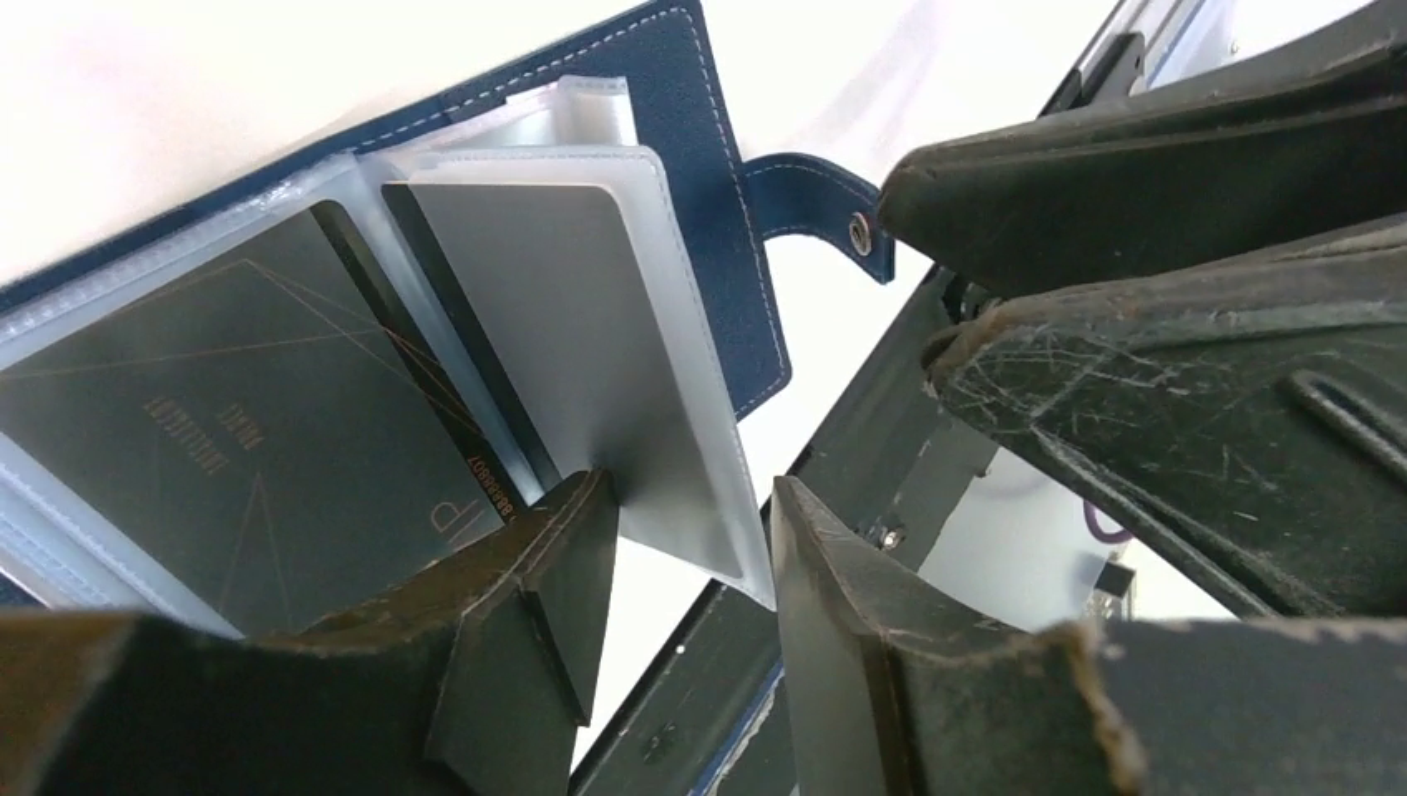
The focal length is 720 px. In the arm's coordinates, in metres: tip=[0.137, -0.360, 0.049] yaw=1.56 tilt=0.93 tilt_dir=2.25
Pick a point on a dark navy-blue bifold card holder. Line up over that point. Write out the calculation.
Dark navy-blue bifold card holder: pixel (783, 194)
Going straight down, the gripper lands at: (592, 440)
Error right in the picture ≈ 0.062 m
Error up in the picture ≈ 0.054 m
Picture right, in the arm's axes = (cos(yaw), sin(yaw)) = (cos(1.56), sin(1.56)) = (0.011, 1.000)
Picture up, in the arm's axes = (-sin(yaw), cos(yaw)) = (-1.000, 0.011)
Move = error right * picture right + error up * picture up = 0.062 * (0.011, 1.000) + 0.054 * (-1.000, 0.011) = (-0.053, 0.063) m
Goal = tip + move = (0.137, -0.360) + (-0.053, 0.063) = (0.084, -0.297) m
Length of the move = sqrt((-0.053)^2 + 0.063^2) = 0.082 m
Lined up before moving (within 0.02 m)? 0.082 >= 0.02, so no
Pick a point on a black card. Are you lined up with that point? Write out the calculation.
Black card: pixel (251, 422)
Going straight down, the gripper lands at: (592, 440)
Error right in the picture ≈ -0.067 m
Error up in the picture ≈ 0.023 m
Picture right, in the arm's axes = (cos(yaw), sin(yaw)) = (cos(1.56), sin(1.56)) = (0.011, 1.000)
Picture up, in the arm's axes = (-sin(yaw), cos(yaw)) = (-1.000, 0.011)
Move = error right * picture right + error up * picture up = -0.067 * (0.011, 1.000) + 0.023 * (-1.000, 0.011) = (-0.024, -0.067) m
Goal = tip + move = (0.137, -0.360) + (-0.024, -0.067) = (0.113, -0.427) m
Length of the move = sqrt((-0.024)^2 + (-0.067)^2) = 0.071 m
Lined up (within 0.02 m)? 0.071 >= 0.02, so no
